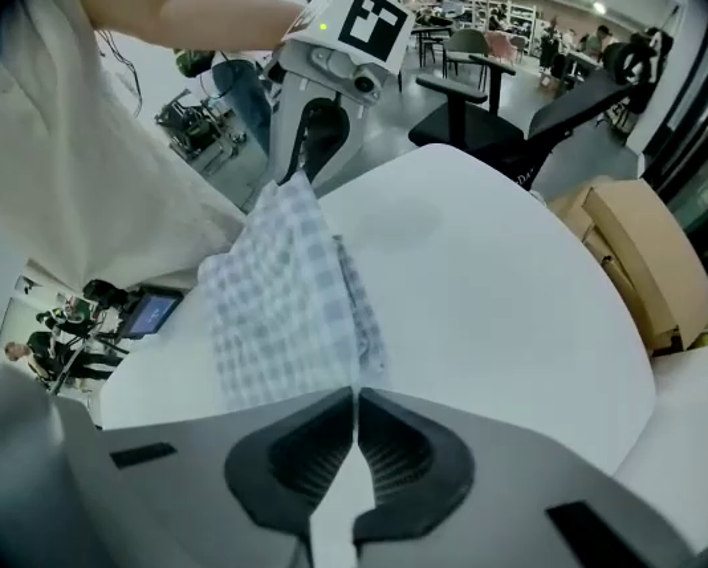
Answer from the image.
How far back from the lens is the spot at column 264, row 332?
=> Approx. 235 mm
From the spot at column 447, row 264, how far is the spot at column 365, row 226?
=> Approx. 120 mm
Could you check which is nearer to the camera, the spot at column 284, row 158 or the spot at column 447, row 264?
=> The spot at column 284, row 158
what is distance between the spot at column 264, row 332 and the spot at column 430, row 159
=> Approx. 367 mm
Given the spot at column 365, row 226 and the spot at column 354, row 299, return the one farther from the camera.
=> The spot at column 365, row 226
